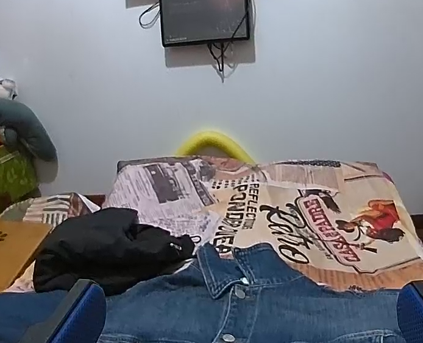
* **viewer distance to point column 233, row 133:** 1.77m
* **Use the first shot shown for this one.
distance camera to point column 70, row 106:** 1.88m
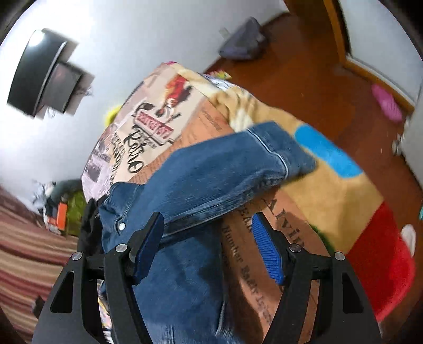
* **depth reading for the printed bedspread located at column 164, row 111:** 0.47m
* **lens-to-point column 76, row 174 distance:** 1.44m
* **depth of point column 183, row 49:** 1.08m
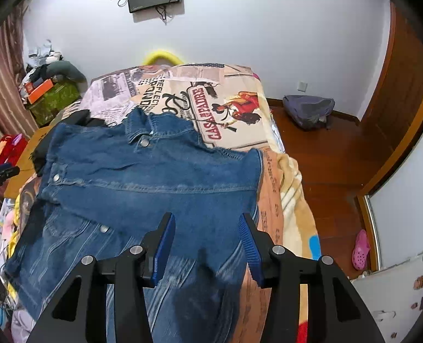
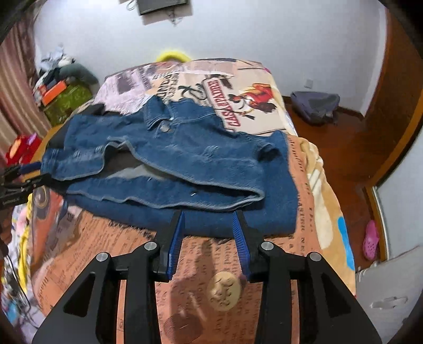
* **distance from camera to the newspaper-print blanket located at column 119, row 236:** 0.21m
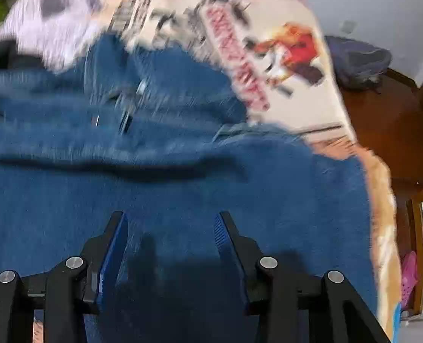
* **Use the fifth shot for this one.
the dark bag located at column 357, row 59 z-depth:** 0.97m
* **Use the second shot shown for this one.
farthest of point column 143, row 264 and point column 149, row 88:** Point column 149, row 88
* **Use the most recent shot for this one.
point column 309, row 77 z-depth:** 0.37m
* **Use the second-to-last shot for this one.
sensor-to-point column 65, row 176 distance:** 0.23m
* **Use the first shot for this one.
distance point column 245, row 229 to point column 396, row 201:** 0.43m
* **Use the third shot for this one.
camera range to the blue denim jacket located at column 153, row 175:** 0.31m
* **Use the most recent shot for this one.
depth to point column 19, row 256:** 0.15m
